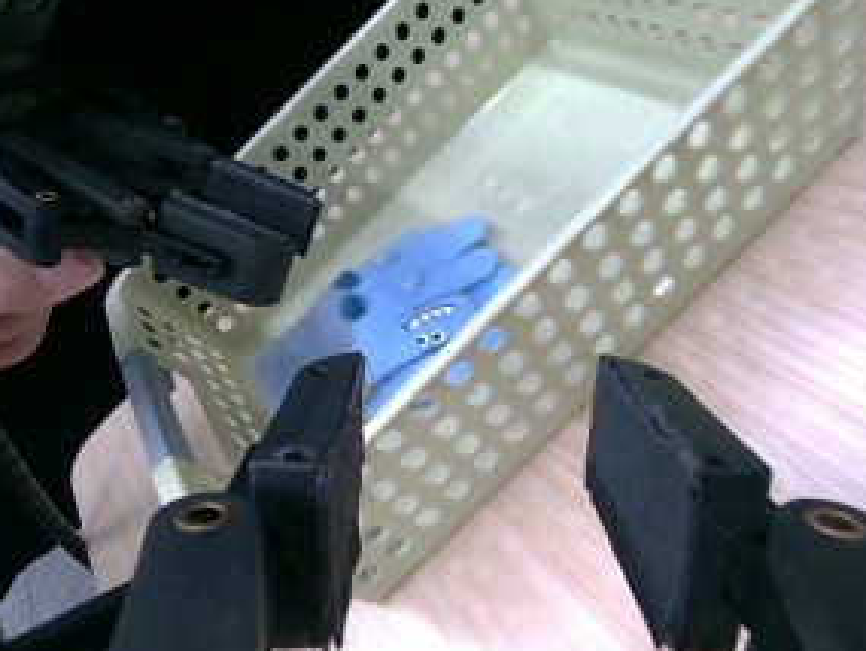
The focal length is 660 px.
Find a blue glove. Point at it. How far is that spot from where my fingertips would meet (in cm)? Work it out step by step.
Where the fingertips would meet: at (464, 394), depth: about 11.2 cm
Blue glove: at (396, 302), depth: about 30.9 cm
Forward = object depth - fingertip depth = 30.9 - 11.2 = 19.7 cm
Right of the fingertips: about -1.6 cm
Down from the fingertips: about -3.1 cm
Distance = sqrt(forward^2 + right^2 + down^2) = sqrt(19.7^2 + (-1.6)^2 + (-3.1)^2) = 20.0 cm
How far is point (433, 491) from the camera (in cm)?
23.2
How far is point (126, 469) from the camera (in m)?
0.402
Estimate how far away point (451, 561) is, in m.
0.254
